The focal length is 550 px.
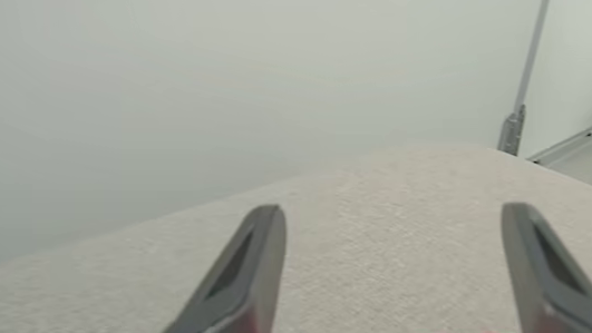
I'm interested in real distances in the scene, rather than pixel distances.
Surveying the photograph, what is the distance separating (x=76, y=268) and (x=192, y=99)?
375 mm

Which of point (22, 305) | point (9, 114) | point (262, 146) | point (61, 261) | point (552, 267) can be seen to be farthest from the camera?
point (262, 146)

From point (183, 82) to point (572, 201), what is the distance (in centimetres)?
45.5

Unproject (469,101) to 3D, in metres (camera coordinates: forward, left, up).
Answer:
(1.037, -0.340, 0.128)

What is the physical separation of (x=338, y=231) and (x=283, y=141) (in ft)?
1.36

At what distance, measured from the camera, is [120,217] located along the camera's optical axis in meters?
0.70

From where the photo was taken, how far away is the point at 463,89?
100.8 cm

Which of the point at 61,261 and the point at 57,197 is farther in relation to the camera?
the point at 57,197

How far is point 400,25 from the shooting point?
0.85 metres

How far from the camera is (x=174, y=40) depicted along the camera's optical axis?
0.65 m

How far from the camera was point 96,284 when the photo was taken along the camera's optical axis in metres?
0.33

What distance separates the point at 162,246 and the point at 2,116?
30.1 cm

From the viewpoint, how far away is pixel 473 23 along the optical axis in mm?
952

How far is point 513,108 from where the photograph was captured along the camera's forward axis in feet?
3.76

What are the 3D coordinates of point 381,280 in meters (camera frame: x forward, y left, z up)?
(0.345, -0.055, -0.073)

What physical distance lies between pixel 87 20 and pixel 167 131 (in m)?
0.15

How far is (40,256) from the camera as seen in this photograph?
0.37m

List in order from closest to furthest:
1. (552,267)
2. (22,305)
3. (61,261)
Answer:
(552,267), (22,305), (61,261)

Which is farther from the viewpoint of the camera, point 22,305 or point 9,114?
point 9,114

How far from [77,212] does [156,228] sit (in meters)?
0.30

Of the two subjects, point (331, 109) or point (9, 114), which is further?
point (331, 109)

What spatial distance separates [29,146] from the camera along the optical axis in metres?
0.61

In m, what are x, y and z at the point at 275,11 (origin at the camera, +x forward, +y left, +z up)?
(0.711, 0.021, 0.194)
